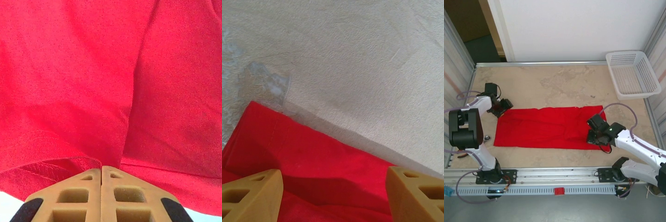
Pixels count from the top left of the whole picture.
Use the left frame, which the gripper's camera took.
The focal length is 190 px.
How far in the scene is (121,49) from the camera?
112mm

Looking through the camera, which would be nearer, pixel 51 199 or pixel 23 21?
pixel 51 199

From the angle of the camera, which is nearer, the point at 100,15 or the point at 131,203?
the point at 131,203

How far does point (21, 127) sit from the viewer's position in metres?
0.129

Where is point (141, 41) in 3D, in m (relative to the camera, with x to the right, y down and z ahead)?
(0.017, -0.040, 0.109)

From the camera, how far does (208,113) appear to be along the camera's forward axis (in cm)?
11.5

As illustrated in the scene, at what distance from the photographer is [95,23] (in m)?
0.109

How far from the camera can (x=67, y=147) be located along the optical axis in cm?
12.0

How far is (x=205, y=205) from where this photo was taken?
4.92 inches

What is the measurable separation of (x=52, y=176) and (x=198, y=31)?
0.125 m

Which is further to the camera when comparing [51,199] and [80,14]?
[80,14]

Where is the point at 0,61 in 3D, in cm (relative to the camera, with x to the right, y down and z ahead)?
(-7.5, -3.3, 12.4)

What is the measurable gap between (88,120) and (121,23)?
0.202ft

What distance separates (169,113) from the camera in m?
0.118

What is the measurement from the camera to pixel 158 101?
0.384ft

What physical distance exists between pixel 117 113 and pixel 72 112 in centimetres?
3.0

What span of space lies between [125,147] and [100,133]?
0.063 feet
